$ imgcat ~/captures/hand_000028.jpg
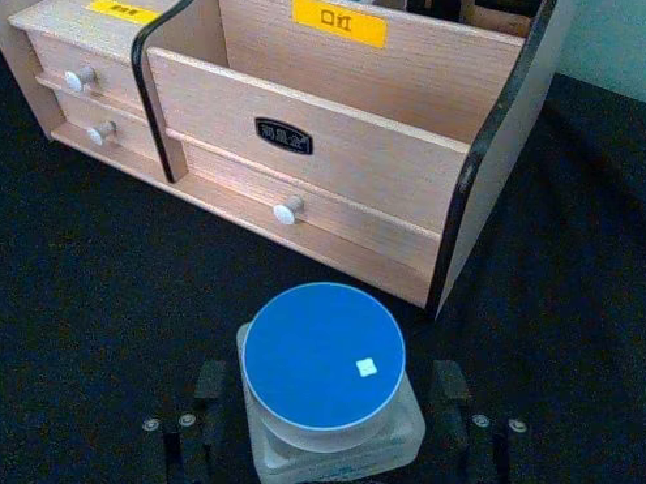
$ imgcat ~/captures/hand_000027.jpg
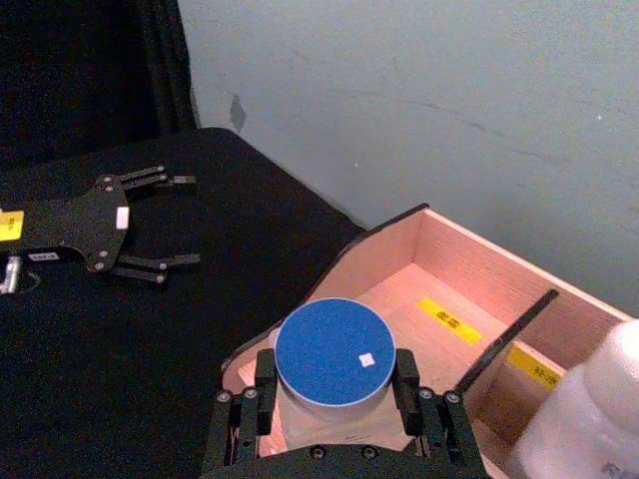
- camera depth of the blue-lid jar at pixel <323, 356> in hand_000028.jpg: 162 mm.
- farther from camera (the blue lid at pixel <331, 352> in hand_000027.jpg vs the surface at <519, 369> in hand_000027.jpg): The surface at <519, 369> in hand_000027.jpg.
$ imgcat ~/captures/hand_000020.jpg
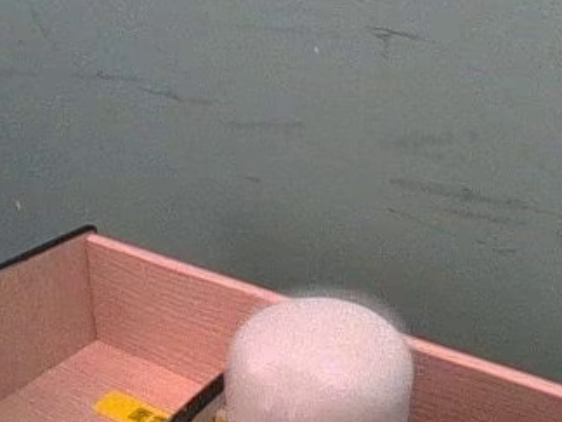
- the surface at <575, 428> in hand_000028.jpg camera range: 209 mm.
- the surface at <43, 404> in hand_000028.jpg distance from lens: 220 mm.
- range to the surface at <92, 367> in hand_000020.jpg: 297 mm.
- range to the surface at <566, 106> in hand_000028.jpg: 339 mm.
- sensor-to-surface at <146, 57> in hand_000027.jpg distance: 776 mm.
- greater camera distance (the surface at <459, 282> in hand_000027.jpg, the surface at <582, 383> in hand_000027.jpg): The surface at <459, 282> in hand_000027.jpg.
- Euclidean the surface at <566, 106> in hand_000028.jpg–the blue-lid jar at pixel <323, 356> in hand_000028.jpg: 269 mm.
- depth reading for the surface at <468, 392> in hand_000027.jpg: 205 mm.
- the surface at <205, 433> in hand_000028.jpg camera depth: 133 mm.
